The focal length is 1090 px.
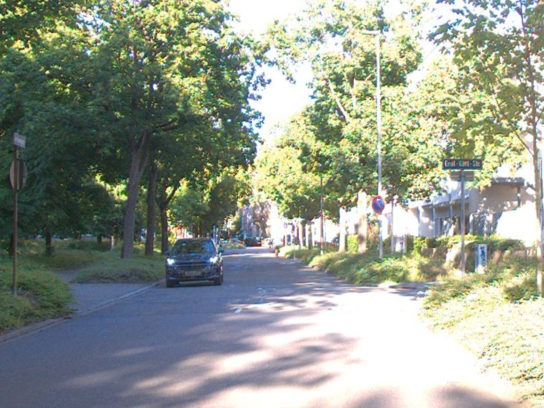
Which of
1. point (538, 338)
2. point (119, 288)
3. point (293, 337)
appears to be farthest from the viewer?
point (119, 288)

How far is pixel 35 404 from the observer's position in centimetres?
1044

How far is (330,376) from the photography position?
11992 millimetres

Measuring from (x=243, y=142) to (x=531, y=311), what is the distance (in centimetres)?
4149

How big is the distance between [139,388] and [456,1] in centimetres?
735

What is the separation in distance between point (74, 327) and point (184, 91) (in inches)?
847

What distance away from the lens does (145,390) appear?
11.1m

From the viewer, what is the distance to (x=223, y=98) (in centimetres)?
4544

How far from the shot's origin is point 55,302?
72.4ft

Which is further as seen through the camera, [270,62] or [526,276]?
[270,62]

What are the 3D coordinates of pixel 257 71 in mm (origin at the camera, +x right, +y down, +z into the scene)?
(-597, -5601, 48818)

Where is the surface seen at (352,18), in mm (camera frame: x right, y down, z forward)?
(3727, -8117, 50263)

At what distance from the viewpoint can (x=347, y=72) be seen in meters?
51.2

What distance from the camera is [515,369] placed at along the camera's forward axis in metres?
11.0

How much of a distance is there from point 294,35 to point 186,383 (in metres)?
36.6

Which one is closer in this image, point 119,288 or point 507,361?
point 507,361

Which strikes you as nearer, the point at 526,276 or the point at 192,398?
the point at 192,398

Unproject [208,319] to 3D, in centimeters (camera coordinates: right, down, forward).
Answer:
(-118, 205, 2056)

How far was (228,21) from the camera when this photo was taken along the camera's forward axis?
44.8 metres

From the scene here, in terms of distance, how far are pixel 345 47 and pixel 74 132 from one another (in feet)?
50.2

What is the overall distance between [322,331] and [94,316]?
6.52m

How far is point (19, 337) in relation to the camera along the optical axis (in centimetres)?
1816

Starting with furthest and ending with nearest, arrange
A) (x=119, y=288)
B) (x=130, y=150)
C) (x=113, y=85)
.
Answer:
(x=130, y=150) → (x=113, y=85) → (x=119, y=288)
